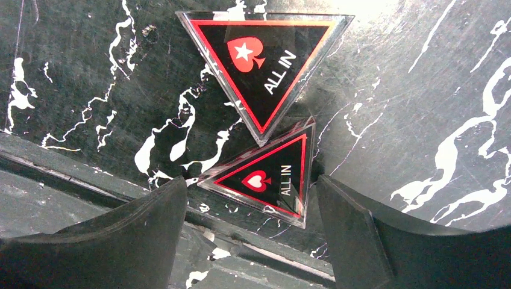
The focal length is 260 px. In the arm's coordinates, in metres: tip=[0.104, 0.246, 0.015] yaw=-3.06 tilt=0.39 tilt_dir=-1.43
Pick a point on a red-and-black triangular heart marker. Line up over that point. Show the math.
Red-and-black triangular heart marker: at (263, 180)
Spot straight below the gripper: (252, 180)
Error right in the image ≈ 0.006 m
Error up in the image ≈ 0.003 m
Image right, in the arm's axes = (cos(yaw), sin(yaw)) = (cos(-3.06), sin(-3.06)) = (-0.997, -0.082)
Image up, in the arm's axes = (-sin(yaw), cos(yaw)) = (0.082, -0.997)
Move = error right × image right + error up × image up = 0.006 × (-0.997, -0.082) + 0.003 × (0.082, -0.997) = (-0.006, -0.003) m
Target = tip + move = (0.104, 0.246) + (-0.006, -0.003) = (0.098, 0.243) m
Distance to move = √((-0.006)² + (-0.003)²) = 0.007 m
Lined up to begin with (within 0.02 m)? 0.007 < 0.02, so yes
